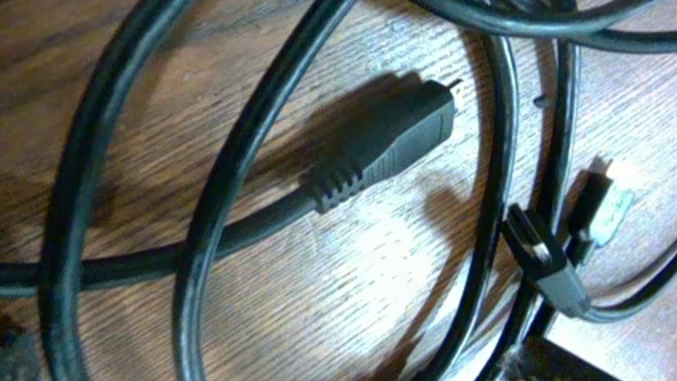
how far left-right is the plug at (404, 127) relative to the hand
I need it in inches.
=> My estimate is 1.1 inches to the right.
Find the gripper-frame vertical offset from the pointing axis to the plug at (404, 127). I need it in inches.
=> You'd move 1.2 inches up.
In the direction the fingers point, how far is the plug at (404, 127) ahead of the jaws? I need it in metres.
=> Roughly 0.038 metres.
